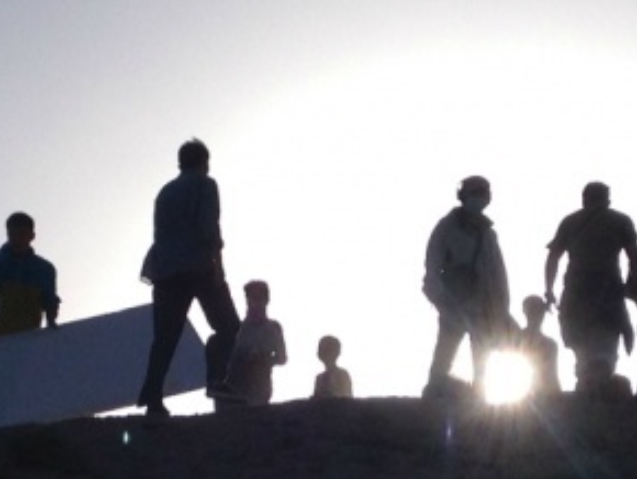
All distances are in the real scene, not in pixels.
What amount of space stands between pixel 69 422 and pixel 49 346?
1022mm

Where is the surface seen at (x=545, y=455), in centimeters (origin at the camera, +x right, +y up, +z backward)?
(168, -160, -1874)

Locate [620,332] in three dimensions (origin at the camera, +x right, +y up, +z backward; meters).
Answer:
(2.42, -0.75, -20.34)

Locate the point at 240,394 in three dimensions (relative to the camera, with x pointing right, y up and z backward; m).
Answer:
(-0.62, -1.23, -20.24)

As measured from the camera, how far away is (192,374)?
19477 millimetres

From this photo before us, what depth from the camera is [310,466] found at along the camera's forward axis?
59.7 ft

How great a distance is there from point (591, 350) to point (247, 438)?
10.4 ft

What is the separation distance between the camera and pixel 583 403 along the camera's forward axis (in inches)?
804

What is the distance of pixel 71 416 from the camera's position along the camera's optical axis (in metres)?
20.1

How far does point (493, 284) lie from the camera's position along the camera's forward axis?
1950 cm

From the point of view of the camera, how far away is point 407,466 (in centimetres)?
1832

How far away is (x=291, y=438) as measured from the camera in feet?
62.1

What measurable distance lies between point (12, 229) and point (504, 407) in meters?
4.11

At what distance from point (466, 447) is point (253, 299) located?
2.45 m

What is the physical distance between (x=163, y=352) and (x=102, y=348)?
2133 millimetres

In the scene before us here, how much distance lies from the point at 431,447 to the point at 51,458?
9.61 ft

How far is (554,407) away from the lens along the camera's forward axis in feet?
66.6

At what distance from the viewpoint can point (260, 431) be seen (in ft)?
62.6
